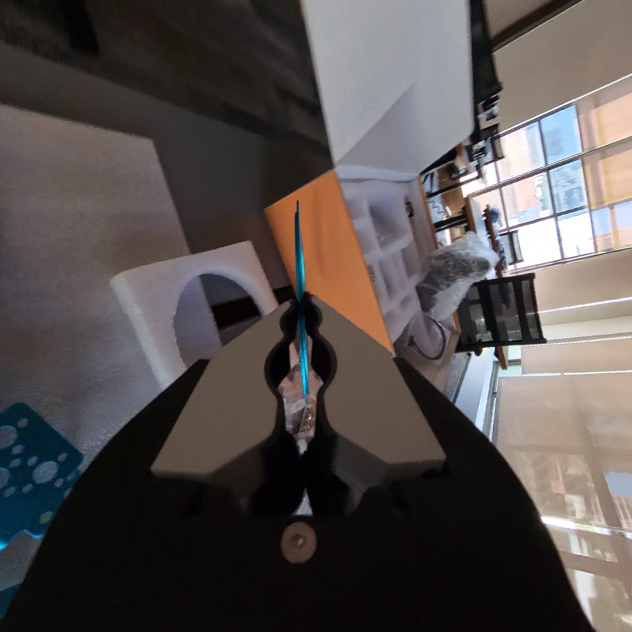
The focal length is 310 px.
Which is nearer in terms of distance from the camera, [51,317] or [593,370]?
[51,317]

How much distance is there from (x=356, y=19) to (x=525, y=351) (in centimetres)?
559.6

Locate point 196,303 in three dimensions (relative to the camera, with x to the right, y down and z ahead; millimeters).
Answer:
(-87, -8, 222)

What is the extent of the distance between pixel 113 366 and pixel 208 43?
175.6cm

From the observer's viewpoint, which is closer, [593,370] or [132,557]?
[132,557]

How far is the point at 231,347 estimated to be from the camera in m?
0.099

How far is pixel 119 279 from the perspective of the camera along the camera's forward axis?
0.166m

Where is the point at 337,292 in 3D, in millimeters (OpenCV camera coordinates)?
(20, -21, 300)

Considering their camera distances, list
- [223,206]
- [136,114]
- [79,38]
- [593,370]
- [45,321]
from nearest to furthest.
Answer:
[45,321] → [136,114] → [223,206] → [79,38] → [593,370]

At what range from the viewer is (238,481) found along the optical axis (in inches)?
2.51

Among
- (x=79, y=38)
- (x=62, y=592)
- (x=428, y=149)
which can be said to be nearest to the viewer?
(x=62, y=592)

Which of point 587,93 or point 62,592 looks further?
point 587,93

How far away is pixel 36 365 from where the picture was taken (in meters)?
0.141

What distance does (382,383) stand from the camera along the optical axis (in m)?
0.086

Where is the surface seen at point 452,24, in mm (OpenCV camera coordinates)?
(187, -400, 451)

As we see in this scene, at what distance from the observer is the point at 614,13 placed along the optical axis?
14.409 feet

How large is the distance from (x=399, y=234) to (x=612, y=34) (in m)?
6.621

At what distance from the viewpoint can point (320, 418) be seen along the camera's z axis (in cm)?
7.7

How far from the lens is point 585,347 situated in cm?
441.5

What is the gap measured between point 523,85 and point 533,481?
5.701 metres

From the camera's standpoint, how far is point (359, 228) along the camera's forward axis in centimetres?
32.8

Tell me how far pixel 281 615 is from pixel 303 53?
2.753m
